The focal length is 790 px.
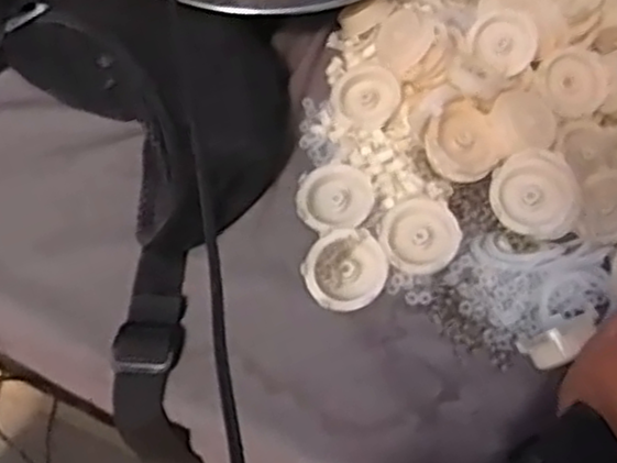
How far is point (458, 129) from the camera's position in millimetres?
551

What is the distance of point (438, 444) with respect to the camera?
0.491 m

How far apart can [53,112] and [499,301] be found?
35.9 cm

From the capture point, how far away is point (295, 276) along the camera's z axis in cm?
54.5

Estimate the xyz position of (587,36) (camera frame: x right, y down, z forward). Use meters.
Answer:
(0.223, -0.154, 0.592)

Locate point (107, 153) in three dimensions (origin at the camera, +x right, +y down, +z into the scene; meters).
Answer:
(-0.143, -0.059, 0.586)

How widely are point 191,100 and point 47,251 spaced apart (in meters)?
0.150

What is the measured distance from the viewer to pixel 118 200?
1.905ft

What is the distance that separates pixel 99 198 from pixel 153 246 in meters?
0.066

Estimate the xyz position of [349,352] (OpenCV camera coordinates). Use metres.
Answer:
(0.028, 0.076, 0.527)

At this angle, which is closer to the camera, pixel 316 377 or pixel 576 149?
pixel 316 377

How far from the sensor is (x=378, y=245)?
536mm

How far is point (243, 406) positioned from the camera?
0.510m

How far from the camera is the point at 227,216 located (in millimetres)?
543

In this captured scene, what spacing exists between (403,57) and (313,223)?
0.485 ft

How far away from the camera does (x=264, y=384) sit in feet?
1.695

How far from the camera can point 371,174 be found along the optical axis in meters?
0.582

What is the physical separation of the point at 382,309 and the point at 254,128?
6.00 inches

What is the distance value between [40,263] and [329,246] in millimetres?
201
